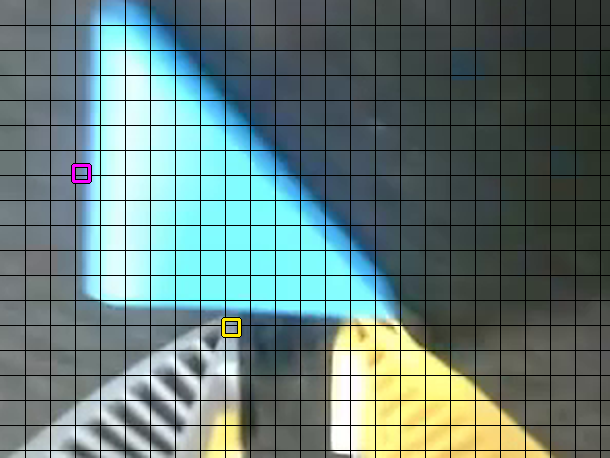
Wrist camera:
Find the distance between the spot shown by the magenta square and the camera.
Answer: 4.0 inches.
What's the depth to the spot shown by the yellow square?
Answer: 4.4 inches.
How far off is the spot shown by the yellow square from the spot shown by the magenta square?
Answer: 1.0 inches.
